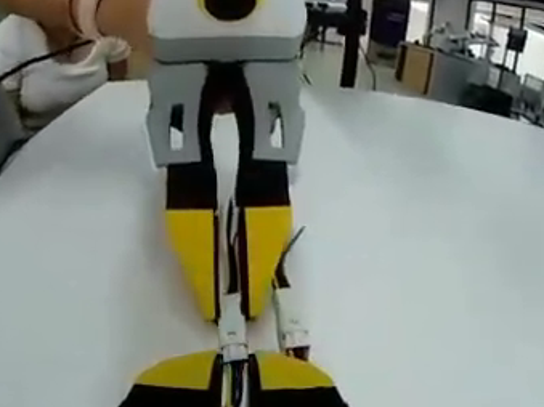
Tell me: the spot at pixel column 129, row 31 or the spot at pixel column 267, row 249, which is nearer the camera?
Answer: the spot at pixel column 267, row 249
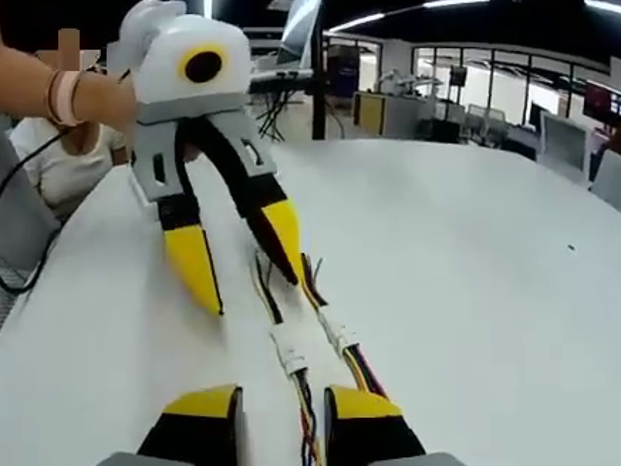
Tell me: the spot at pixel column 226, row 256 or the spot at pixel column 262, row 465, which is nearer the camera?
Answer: the spot at pixel column 262, row 465
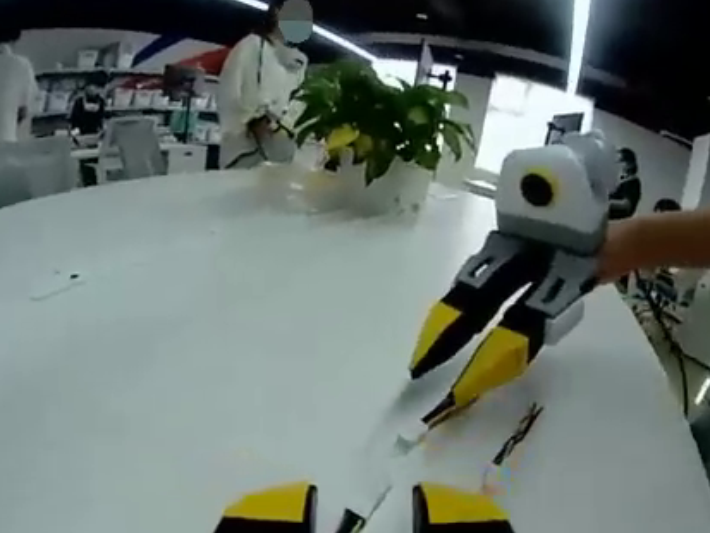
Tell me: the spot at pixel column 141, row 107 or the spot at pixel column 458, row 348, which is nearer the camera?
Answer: the spot at pixel column 458, row 348
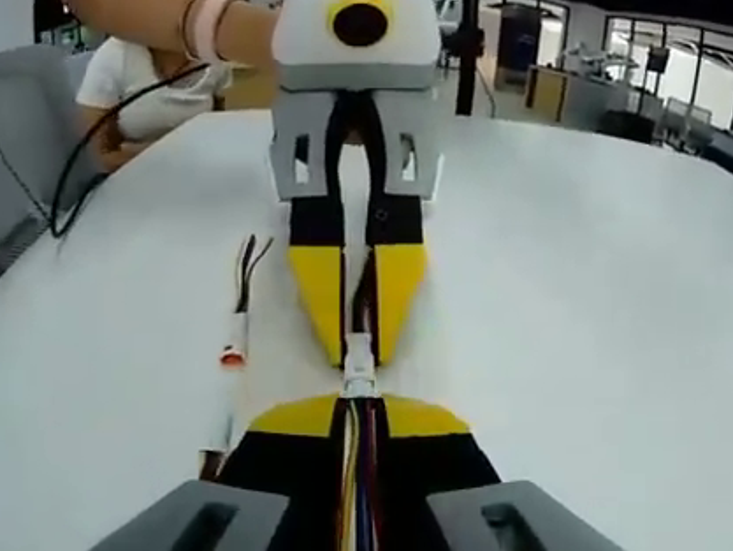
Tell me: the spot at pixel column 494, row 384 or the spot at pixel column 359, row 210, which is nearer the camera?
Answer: the spot at pixel column 494, row 384
